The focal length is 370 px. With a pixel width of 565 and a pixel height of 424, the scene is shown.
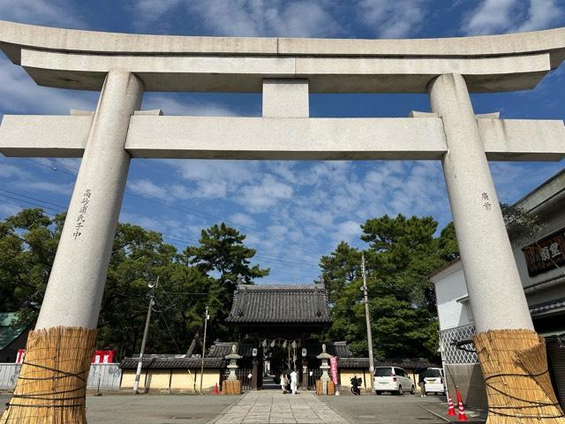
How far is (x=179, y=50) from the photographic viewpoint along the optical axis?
610 centimetres

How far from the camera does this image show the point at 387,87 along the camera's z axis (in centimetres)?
648

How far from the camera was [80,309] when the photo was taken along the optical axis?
4605 millimetres

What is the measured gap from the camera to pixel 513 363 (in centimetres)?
448

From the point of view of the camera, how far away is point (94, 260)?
485cm

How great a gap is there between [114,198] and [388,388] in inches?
769

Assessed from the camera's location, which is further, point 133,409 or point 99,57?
point 133,409

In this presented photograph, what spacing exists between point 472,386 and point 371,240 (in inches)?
1146

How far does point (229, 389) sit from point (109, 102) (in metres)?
19.6

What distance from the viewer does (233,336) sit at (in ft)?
131

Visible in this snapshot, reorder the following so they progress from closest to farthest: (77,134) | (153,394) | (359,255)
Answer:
1. (77,134)
2. (153,394)
3. (359,255)

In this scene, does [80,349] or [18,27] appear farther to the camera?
[18,27]

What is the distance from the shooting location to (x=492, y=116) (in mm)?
6109

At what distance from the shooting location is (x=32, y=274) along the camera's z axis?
2761cm

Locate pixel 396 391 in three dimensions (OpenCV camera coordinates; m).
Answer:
(6.25, 9.82, 20.31)

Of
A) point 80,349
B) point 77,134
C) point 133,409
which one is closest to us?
point 80,349

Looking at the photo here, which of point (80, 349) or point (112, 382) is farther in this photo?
point (112, 382)

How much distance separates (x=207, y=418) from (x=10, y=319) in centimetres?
2903

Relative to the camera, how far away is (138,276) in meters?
31.3

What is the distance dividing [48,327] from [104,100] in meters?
3.39

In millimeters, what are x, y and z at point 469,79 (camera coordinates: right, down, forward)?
(3120, -2220, 6211)

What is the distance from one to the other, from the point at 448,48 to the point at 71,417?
7.56 m

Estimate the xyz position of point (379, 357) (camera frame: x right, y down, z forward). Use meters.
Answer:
(7.05, 10.60, 27.12)
